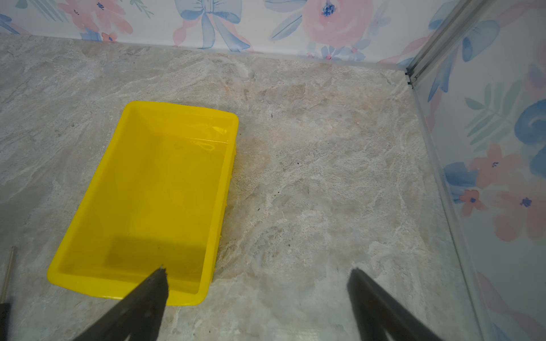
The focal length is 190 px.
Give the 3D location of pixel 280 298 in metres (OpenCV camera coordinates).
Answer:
(0.028, 0.174, 0.274)

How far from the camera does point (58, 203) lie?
0.313 meters

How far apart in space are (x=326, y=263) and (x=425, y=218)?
193 mm

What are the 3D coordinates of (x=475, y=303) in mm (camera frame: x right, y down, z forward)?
(321, 187, 286)

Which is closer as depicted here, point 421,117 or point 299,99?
point 299,99

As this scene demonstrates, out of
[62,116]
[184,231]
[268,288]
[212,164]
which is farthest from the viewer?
[62,116]

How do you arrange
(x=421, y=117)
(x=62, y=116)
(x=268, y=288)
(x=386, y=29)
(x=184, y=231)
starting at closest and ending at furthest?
(x=268, y=288) → (x=184, y=231) → (x=62, y=116) → (x=386, y=29) → (x=421, y=117)

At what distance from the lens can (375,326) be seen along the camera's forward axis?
0.078 metres

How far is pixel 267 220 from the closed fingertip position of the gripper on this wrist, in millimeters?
223

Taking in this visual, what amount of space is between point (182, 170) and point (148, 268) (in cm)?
15.1

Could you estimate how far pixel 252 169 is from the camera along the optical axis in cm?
35.0

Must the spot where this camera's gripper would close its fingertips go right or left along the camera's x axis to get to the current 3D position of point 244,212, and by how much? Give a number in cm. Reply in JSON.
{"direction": "left", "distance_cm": 2.7}

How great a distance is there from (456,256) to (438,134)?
258 mm

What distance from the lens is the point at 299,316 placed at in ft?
0.874

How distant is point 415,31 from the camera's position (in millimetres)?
430

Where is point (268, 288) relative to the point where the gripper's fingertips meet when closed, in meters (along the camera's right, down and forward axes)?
(0.012, 0.112, 0.184)

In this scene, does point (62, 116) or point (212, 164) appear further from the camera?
point (62, 116)

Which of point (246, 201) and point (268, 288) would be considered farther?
point (246, 201)

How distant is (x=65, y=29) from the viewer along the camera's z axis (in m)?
0.468

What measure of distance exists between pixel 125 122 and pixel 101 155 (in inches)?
4.42

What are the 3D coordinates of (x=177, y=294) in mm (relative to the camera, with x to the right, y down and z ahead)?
(-91, 127, 207)

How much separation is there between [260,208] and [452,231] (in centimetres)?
32.5

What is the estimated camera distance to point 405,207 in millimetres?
333

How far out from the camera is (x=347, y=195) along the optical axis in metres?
0.338

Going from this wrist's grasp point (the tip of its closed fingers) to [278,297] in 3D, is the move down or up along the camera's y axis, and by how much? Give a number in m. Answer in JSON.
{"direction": "down", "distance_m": 0.122}

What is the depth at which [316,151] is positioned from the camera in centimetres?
36.9

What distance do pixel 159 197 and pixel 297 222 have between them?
0.233m
